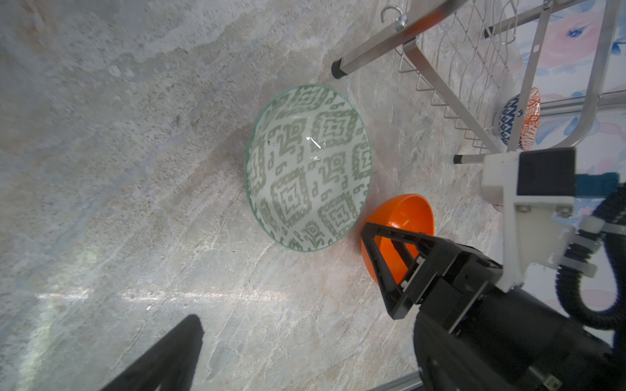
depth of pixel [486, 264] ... 15.0 cm
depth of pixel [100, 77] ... 13.6 cm
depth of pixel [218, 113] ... 17.6 cm
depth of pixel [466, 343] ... 14.6 cm
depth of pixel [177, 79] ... 15.8 cm
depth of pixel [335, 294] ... 27.9 cm
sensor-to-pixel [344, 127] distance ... 19.7 cm
